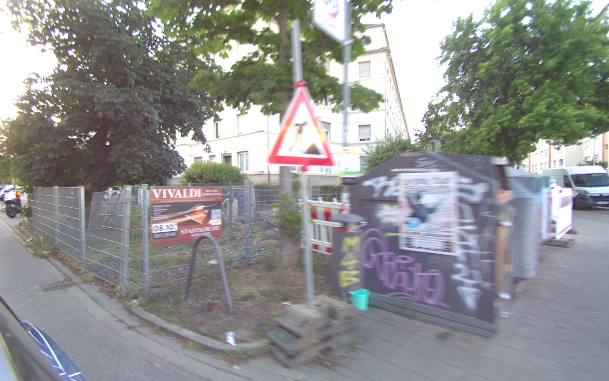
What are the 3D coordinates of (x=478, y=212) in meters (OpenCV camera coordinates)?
(1.72, 0.22, 3.04)

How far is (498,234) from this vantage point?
9.61 feet

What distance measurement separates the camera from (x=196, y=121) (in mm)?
9905

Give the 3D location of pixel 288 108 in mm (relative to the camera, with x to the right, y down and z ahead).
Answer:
(-101, -695, 2799)

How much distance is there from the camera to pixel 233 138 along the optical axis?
26.1 metres

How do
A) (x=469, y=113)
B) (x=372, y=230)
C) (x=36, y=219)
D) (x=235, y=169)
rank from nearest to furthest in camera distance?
(x=372, y=230), (x=36, y=219), (x=469, y=113), (x=235, y=169)

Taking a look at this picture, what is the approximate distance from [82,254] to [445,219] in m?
7.17

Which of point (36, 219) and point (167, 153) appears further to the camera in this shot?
point (36, 219)

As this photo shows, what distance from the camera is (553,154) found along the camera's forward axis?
66228 millimetres

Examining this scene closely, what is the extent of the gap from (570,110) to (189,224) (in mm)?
15608

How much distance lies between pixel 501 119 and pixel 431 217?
14.7m

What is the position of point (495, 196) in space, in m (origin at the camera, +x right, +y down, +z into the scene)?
(1.80, 0.06, 2.90)

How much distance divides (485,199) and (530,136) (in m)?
14.8

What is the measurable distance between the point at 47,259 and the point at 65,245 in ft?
1.94

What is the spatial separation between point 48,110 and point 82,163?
181 centimetres

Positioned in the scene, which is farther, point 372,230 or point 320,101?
point 372,230

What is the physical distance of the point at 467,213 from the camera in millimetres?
3083

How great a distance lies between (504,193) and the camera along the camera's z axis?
2.93 m

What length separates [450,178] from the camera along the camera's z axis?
3.14 meters

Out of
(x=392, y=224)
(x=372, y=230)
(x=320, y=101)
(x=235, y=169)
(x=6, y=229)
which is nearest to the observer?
(x=320, y=101)

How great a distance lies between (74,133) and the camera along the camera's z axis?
30.4 ft

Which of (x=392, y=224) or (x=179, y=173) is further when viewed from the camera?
(x=179, y=173)

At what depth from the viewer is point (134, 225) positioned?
10397 millimetres
